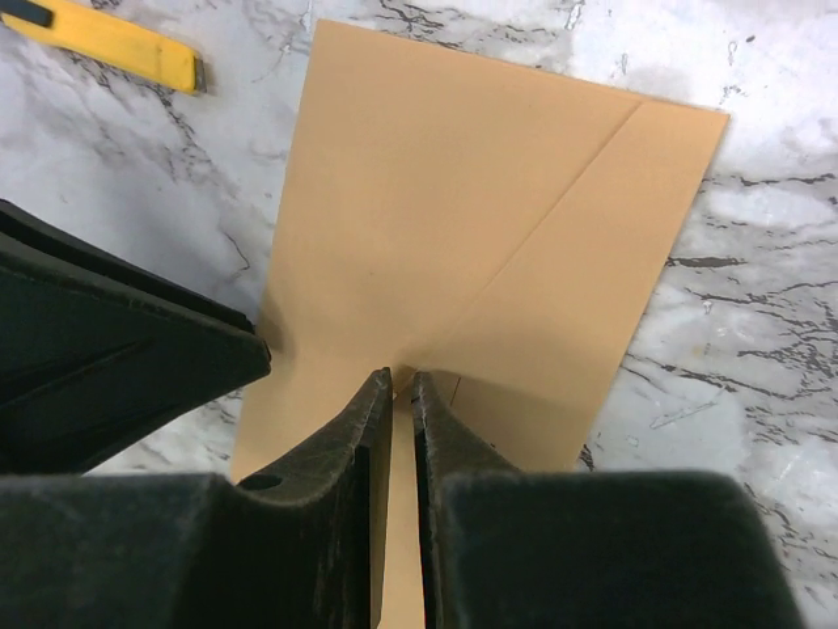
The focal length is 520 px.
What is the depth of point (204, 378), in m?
0.15
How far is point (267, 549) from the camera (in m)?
0.05
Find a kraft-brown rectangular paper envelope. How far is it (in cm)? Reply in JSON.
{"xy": [481, 210], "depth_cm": 13.6}
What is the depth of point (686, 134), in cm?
11.5
